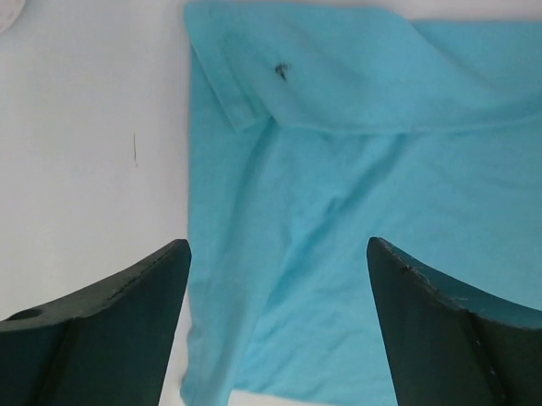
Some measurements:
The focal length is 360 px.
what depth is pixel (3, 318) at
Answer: About 321 mm.
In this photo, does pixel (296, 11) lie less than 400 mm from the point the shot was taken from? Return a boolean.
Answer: True
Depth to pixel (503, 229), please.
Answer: About 293 mm.
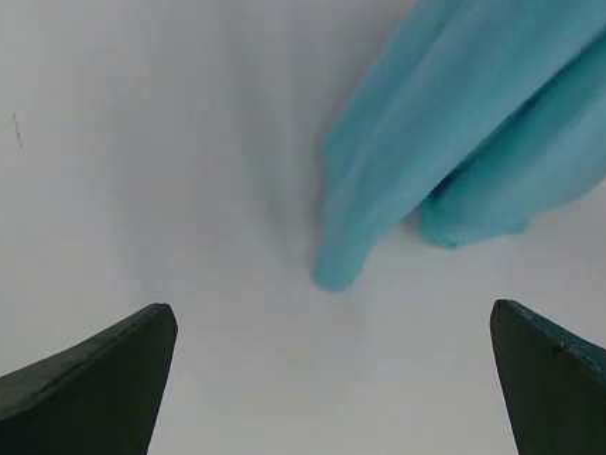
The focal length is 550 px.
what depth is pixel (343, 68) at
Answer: About 430 mm.
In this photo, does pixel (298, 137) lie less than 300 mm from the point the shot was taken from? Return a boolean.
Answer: False
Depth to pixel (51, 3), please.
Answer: About 418 mm.
